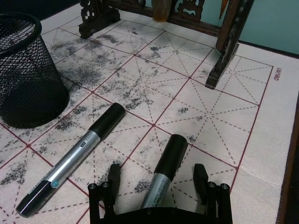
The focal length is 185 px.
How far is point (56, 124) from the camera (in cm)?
22.1
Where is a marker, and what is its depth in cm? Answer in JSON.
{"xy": [170, 151], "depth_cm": 17.9}
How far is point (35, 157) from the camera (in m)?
0.193
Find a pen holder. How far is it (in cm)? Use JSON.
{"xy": [28, 70], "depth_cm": 17.5}
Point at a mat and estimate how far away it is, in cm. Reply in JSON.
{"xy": [210, 107], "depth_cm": 23.6}
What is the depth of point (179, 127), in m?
0.218
